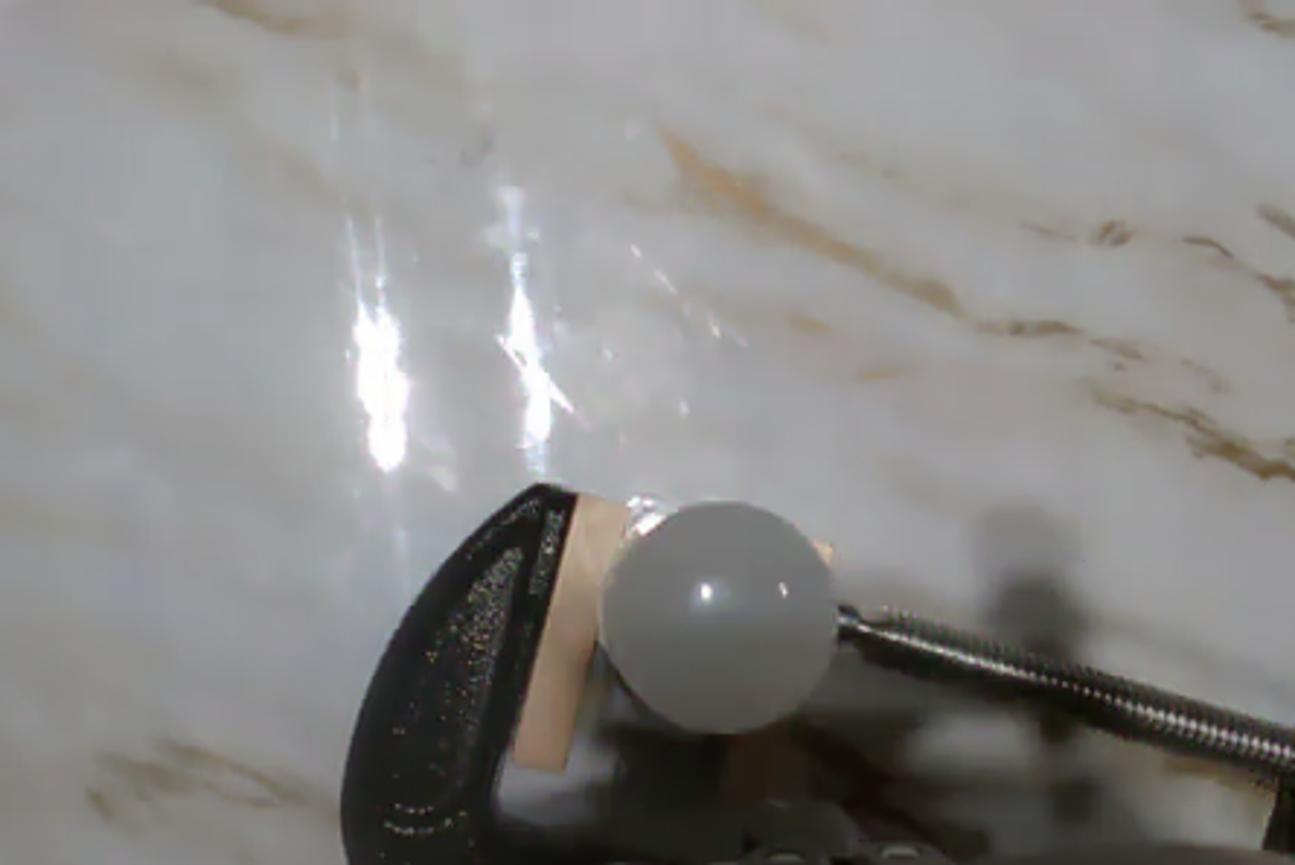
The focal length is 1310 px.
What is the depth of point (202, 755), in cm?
37.7
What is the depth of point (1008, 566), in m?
0.378
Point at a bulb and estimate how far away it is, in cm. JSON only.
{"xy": [720, 581], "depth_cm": 26.5}
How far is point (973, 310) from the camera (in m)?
0.376
